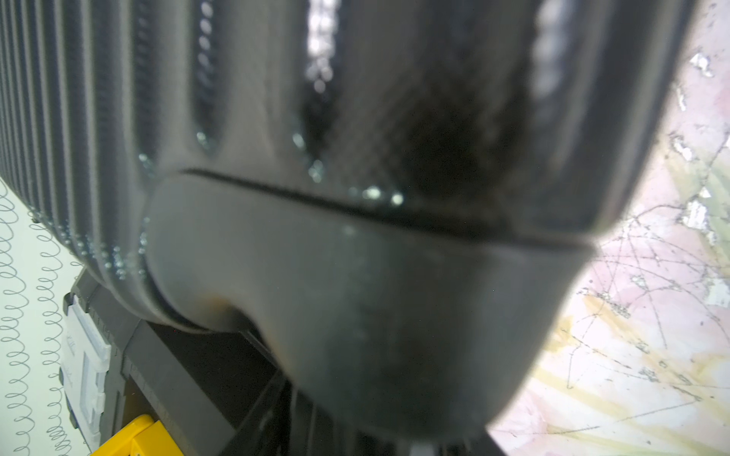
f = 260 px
How far from the point at (127,409) is the point at (531,373) (metres)? -> 0.374 m.
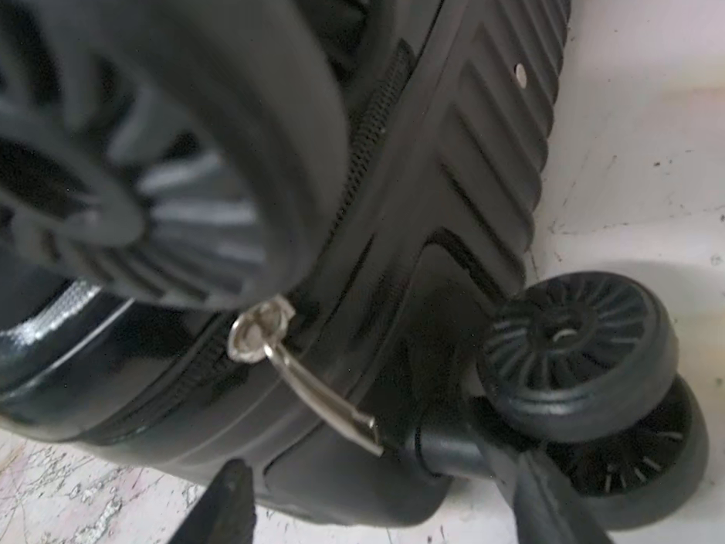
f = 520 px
How far from the point at (436,280) is the point at (387,491) (metres)? -> 0.059 m.
